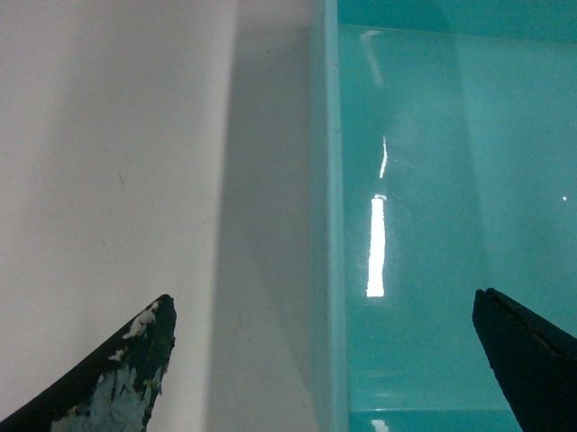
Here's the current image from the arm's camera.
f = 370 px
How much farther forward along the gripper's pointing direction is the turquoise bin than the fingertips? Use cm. 15.5 cm
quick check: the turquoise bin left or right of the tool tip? right
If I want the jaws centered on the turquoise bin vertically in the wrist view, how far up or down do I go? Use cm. 2.4 cm up
